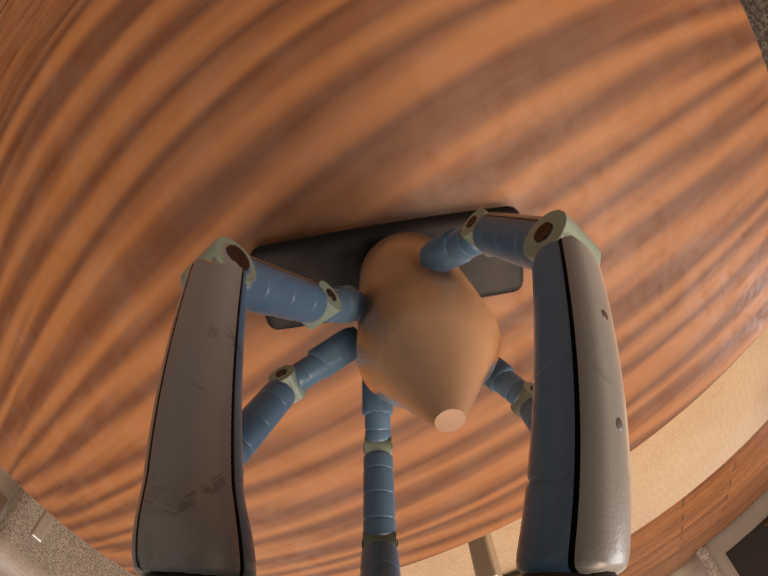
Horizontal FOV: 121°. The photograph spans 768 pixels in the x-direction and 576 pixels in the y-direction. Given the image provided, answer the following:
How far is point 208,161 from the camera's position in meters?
0.212

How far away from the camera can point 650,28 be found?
7.05 inches

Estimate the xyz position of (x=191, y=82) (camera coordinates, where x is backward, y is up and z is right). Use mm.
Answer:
(-191, 136, -127)

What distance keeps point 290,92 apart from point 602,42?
22.3 centimetres

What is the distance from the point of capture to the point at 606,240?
24.3 cm

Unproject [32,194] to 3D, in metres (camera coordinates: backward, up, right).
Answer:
(-0.205, 0.082, -0.307)

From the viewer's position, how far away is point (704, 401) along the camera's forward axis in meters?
0.926

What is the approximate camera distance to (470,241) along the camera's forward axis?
12.3 cm

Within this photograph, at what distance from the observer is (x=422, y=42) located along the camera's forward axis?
191 mm

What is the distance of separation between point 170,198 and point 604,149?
1.021 ft

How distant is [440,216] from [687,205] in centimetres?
23.0

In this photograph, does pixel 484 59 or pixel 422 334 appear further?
pixel 484 59

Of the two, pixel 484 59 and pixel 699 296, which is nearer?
pixel 484 59

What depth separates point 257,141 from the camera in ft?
0.689

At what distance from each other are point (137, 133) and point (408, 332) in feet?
0.762

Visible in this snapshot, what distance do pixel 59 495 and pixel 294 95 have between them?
2.275 feet

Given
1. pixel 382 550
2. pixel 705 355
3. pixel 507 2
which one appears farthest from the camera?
pixel 705 355

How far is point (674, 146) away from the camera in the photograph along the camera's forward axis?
0.215 metres

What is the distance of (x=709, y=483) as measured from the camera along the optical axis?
1228 millimetres

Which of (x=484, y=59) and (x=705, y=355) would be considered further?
(x=705, y=355)

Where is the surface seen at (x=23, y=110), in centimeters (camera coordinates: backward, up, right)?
(-17.6, 15.4, -31.2)

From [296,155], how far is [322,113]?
31 millimetres

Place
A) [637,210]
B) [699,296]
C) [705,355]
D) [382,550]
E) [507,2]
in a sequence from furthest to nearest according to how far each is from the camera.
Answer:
[705,355], [699,296], [637,210], [507,2], [382,550]
